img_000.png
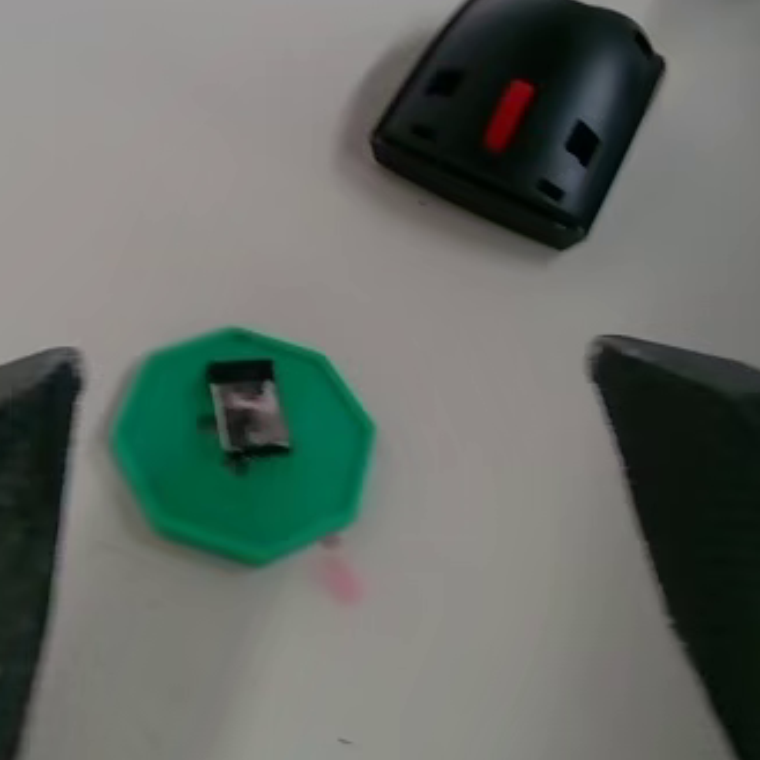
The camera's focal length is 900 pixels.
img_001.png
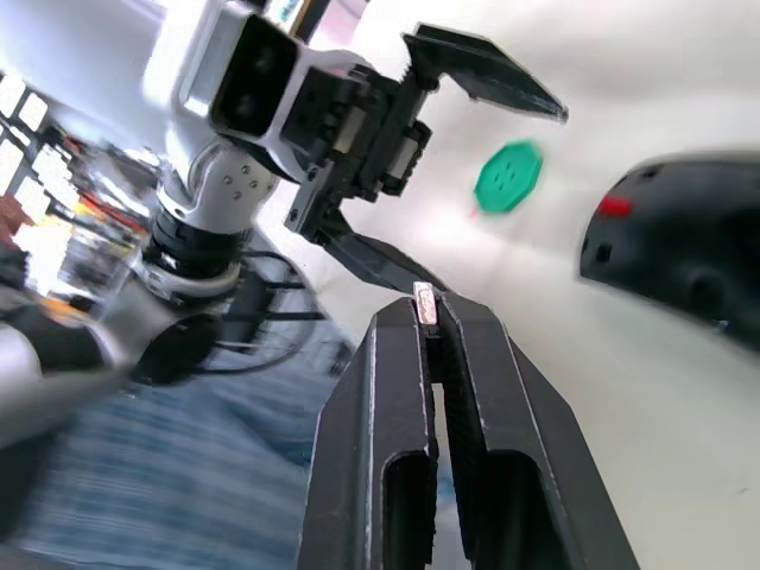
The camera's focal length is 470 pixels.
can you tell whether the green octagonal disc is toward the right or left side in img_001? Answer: right
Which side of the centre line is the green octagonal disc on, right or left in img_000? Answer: left
